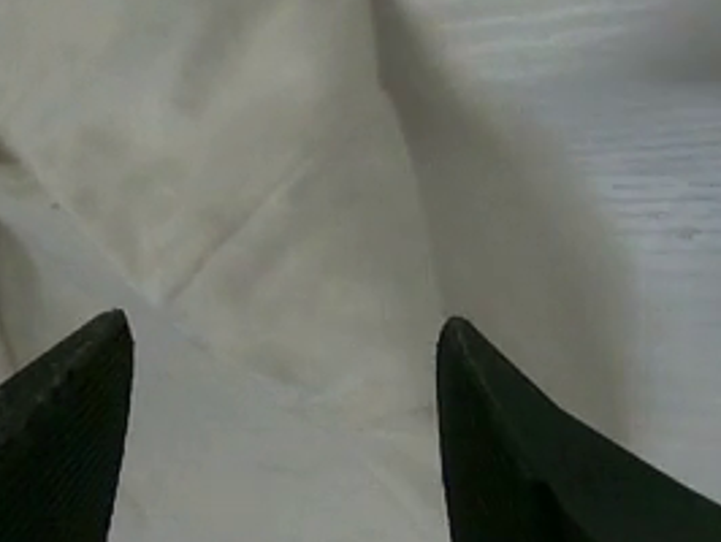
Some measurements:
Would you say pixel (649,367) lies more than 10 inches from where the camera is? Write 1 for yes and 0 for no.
0
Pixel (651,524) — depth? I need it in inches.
Approximately 3 inches
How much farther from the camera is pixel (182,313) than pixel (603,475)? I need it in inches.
Approximately 4 inches
